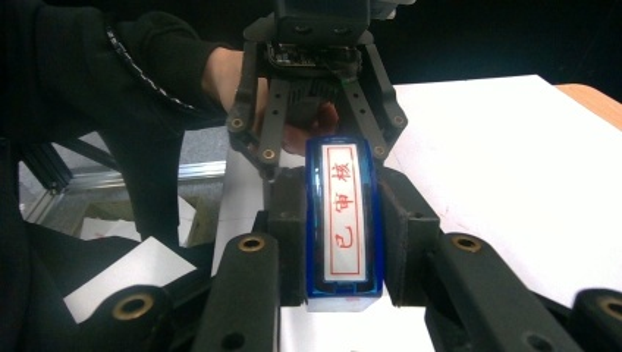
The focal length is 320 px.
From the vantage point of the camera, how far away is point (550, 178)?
0.344 metres

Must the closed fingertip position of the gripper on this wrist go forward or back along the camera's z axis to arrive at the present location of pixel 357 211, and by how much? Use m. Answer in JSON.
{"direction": "back", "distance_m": 0.027}

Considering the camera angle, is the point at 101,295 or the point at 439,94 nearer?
the point at 101,295

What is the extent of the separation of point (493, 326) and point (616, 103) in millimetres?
636

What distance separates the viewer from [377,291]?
3.21 inches

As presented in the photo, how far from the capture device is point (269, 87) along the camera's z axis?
170mm

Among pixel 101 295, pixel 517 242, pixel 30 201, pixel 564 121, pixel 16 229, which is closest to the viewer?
pixel 16 229

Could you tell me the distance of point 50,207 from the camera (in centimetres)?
126.0

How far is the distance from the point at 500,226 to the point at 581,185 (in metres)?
0.121

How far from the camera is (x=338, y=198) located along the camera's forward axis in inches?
3.41

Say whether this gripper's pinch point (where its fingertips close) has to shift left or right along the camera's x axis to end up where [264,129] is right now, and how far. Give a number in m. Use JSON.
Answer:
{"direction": "left", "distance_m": 0.031}

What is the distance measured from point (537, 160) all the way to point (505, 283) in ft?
1.261

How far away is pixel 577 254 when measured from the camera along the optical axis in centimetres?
27.4

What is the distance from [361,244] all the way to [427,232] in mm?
18

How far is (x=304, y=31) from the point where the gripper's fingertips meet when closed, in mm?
92

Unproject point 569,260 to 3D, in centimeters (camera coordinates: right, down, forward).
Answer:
(22.1, 7.2, 27.0)

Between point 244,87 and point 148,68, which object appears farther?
point 148,68

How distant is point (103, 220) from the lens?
115.3cm

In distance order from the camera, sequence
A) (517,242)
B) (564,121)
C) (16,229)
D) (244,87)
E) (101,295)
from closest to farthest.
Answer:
(244,87) < (16,229) < (101,295) < (517,242) < (564,121)

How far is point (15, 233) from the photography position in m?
0.234

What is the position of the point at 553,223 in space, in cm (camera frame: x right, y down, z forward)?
(23.0, 4.6, 29.9)

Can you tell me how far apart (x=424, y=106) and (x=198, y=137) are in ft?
4.346

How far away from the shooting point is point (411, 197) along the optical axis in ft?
0.272

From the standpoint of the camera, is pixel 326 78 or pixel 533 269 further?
pixel 533 269

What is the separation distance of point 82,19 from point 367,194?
306 mm

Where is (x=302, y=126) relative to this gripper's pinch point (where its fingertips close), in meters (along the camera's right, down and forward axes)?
(-0.014, -0.038, 0.094)

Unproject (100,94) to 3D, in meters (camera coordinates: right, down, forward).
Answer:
(-0.184, -0.071, 0.277)
